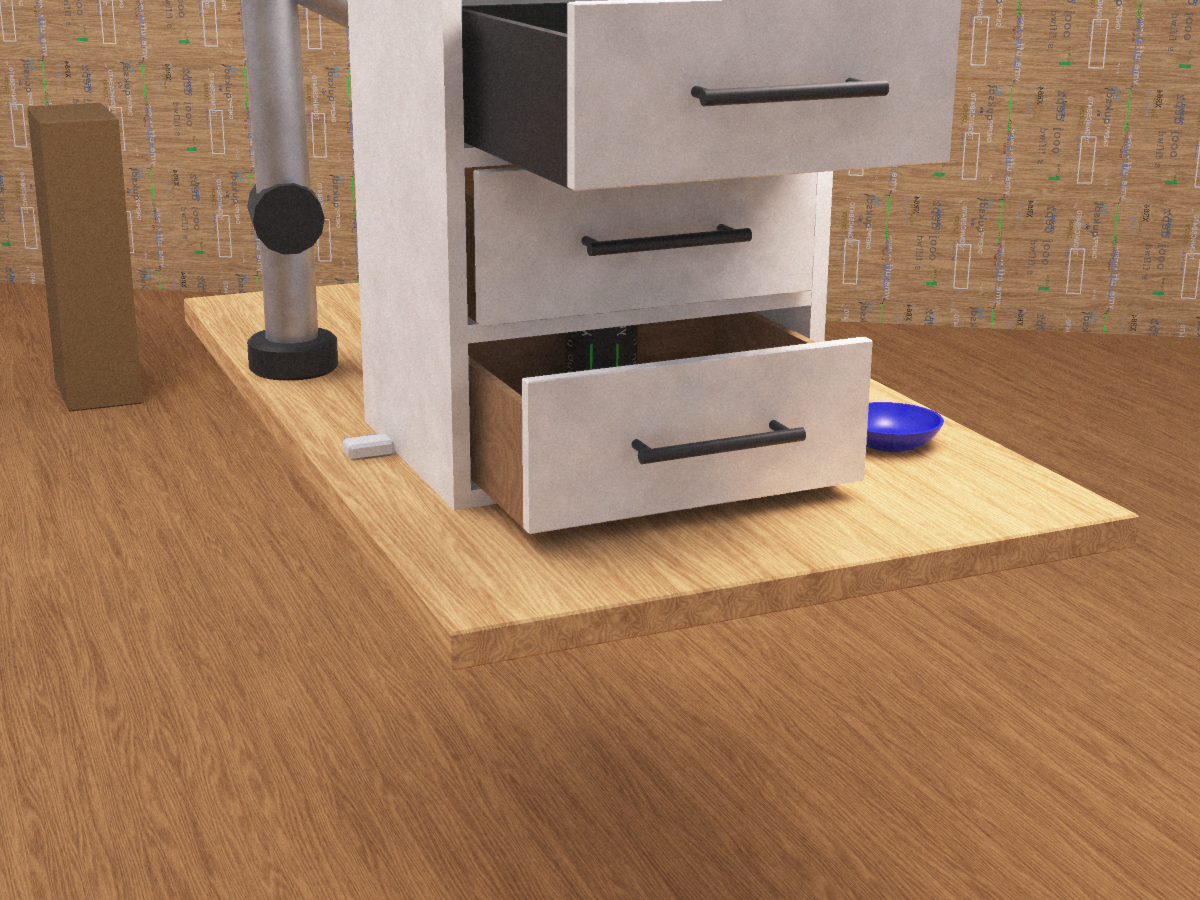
true distance the charger at <368, 446> to the bowl at <900, 426> - 0.5 metres
estimated depth of the charger at <368, 446> - 1.5 metres
depth reading for the bowl at <900, 426> - 1.6 metres
lens-to-pixel <888, 497> distance - 1.5 metres
sensor-to-pixel <177, 304> distance - 4.6 metres
measured depth of pixel <369, 396> - 1.6 metres
distance from camera to pixel <1154, 756> - 2.3 metres
pixel <958, 379> depth (from camera) - 4.0 metres
